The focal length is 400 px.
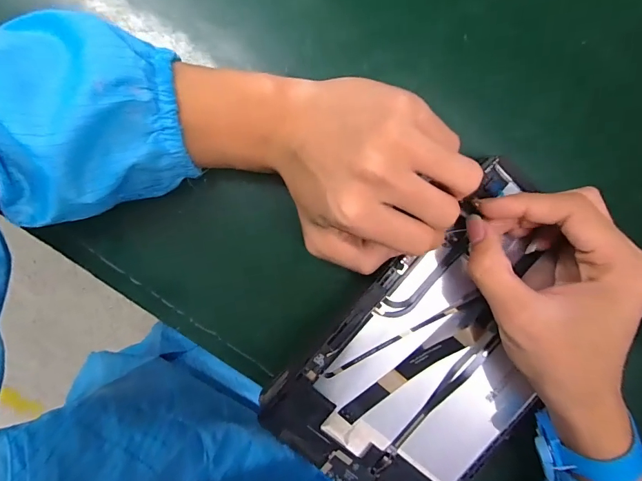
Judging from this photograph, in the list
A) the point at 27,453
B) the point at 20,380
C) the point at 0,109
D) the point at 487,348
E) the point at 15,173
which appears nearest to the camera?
the point at 27,453

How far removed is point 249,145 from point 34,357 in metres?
1.115

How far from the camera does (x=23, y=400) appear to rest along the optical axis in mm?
1017

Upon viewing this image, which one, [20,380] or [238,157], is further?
[20,380]

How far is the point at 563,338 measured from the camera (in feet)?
0.711

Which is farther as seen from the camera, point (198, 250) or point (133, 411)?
point (198, 250)

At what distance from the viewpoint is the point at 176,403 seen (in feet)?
0.943

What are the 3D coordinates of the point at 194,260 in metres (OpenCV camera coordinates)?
(-0.092, 0.015, 0.297)

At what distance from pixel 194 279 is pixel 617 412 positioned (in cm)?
28.6

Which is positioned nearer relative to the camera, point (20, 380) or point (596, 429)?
point (596, 429)

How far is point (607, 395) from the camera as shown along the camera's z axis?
0.225 m

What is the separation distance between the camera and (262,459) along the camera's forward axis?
31.1 cm

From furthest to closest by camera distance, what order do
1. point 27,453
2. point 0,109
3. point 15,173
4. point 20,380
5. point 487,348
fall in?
point 20,380 > point 487,348 > point 15,173 > point 0,109 > point 27,453

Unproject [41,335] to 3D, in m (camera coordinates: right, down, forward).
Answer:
(-0.721, 0.247, 1.055)

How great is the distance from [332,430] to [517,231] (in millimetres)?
186

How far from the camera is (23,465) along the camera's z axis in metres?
0.170

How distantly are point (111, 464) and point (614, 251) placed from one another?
279 millimetres

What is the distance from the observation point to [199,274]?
0.298 m

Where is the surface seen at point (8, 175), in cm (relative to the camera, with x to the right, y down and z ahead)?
(-18.2, -3.8, 24.1)

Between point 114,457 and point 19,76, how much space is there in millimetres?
201

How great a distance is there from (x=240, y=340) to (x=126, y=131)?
160mm

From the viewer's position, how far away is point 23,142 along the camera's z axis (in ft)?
0.687

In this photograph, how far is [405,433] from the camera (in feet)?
0.933
